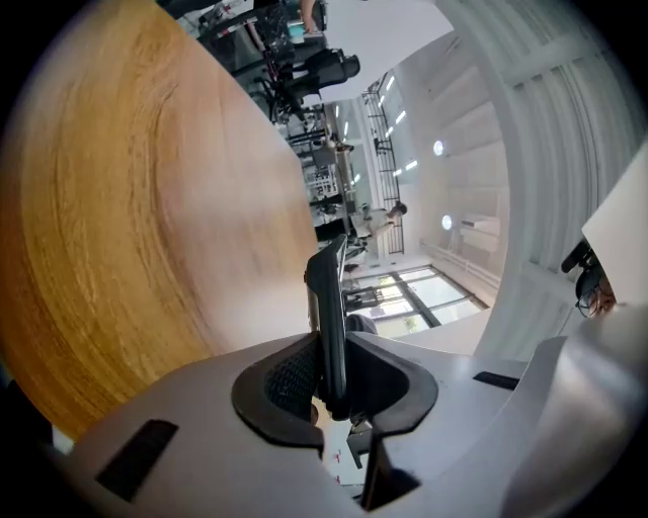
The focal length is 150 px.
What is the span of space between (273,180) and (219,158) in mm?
223

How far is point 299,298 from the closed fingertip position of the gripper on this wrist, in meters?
0.34

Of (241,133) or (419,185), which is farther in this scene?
(419,185)

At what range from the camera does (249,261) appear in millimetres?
226

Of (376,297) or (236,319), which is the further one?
(376,297)

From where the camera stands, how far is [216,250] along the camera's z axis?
158 mm

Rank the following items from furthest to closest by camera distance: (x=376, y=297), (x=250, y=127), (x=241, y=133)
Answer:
(x=376, y=297), (x=250, y=127), (x=241, y=133)

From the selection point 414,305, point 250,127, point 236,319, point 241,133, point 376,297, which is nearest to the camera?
point 236,319

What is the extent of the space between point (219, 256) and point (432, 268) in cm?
718.6

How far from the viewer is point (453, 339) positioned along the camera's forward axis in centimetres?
246.2

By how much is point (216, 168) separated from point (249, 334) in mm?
233

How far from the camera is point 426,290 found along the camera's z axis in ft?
15.26

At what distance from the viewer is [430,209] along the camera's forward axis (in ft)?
18.86

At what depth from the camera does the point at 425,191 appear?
5.55 meters

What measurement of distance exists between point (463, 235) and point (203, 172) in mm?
6598

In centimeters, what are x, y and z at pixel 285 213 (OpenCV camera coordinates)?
(-13.0, -13.1, 43.5)

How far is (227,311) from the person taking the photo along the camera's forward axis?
0.16 metres

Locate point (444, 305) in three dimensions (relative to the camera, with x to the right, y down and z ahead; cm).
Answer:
(341.9, 139.0, 379.9)

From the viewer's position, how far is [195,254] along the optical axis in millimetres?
127

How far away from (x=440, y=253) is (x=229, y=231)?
7.02 m

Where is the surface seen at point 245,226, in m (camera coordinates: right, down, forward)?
(-0.134, -0.052, 0.227)

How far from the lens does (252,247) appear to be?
0.24m

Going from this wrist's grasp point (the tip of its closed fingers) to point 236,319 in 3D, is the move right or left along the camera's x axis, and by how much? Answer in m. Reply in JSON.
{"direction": "left", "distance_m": 0.125}

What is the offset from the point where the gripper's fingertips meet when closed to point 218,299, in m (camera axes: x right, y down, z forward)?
(-0.132, -0.006, 0.037)

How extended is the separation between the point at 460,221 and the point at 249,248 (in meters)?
6.63

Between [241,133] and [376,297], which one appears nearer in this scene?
[241,133]

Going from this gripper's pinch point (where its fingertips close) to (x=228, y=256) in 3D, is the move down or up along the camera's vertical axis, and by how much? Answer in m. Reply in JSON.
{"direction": "up", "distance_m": 0.055}
